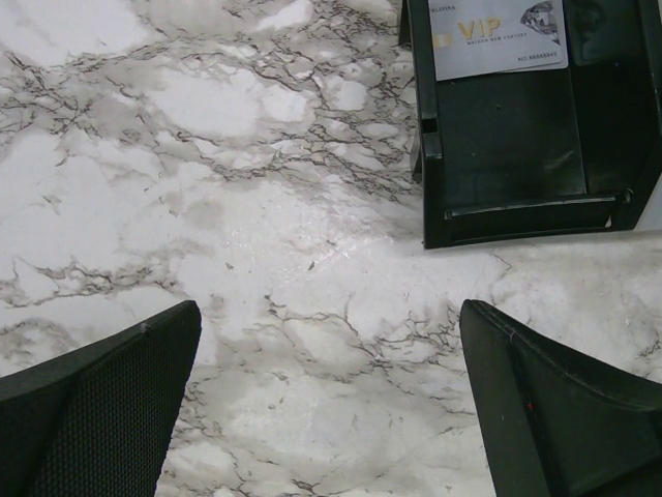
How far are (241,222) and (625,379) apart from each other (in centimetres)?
25.6

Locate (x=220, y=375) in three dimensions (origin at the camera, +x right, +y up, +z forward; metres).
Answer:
(-0.072, -0.084, 0.298)

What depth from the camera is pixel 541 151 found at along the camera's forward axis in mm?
282

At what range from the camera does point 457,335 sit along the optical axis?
282 millimetres

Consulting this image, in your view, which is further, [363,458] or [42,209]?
[42,209]

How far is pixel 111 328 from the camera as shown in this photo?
310 millimetres

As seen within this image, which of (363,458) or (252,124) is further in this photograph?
(252,124)

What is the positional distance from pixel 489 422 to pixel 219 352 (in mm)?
216

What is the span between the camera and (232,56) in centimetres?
31.6

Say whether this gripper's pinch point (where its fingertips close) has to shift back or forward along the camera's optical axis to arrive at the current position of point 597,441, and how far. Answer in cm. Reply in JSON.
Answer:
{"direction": "back", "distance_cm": 8.2}

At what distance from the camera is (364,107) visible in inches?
11.87

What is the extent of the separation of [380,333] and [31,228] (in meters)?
0.254

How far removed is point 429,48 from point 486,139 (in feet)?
0.295

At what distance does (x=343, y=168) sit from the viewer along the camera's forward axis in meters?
0.300

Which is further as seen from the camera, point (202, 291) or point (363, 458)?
point (202, 291)

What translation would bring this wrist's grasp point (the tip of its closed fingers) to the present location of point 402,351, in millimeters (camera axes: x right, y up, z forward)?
(46, -46, 136)

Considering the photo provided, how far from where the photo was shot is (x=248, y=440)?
0.292 meters

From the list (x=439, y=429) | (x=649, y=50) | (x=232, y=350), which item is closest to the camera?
(x=649, y=50)

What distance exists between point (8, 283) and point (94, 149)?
11.1cm

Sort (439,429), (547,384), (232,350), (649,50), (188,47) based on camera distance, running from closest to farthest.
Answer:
(547,384) < (649,50) < (439,429) < (232,350) < (188,47)

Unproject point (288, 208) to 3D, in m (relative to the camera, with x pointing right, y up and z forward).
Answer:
(-0.028, 0.027, 0.302)

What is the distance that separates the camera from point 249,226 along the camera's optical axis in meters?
0.304

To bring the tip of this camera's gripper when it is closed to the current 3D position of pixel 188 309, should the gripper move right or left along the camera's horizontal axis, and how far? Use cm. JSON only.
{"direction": "left", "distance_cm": 4.4}

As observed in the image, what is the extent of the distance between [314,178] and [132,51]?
0.162 metres

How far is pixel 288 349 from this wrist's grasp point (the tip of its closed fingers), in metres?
0.154

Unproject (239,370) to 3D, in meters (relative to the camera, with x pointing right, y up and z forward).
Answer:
(-0.060, -0.080, 0.297)

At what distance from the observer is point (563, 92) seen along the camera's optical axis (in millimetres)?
283
